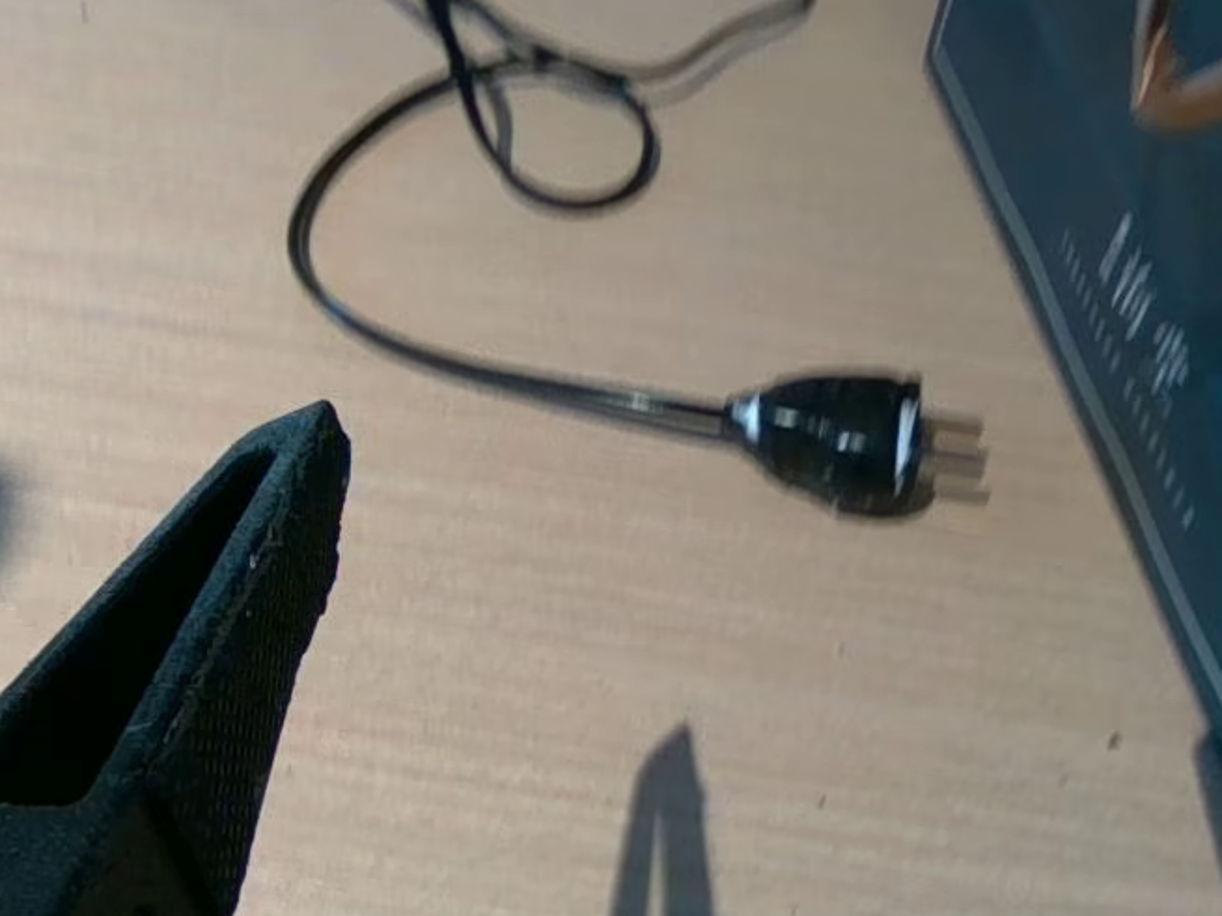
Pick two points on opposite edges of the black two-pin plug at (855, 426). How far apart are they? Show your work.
Physical span ≈ 3.2 cm
Edge pixels: (855, 375), (855, 513)
Span in pixels = 513 - 375 = 138 px
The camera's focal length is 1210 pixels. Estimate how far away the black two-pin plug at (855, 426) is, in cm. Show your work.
Distance = focal length × physical span / span in pixels = 1210 × 3.2 / 138 = 28.1 cm
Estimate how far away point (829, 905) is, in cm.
22.8
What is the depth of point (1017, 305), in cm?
34.4
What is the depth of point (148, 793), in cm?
7.6
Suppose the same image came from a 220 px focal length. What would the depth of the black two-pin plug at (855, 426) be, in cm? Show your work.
Distance = focal length × physical span / span in pixels = 220 × 3.2 / 138 = 5.1 cm
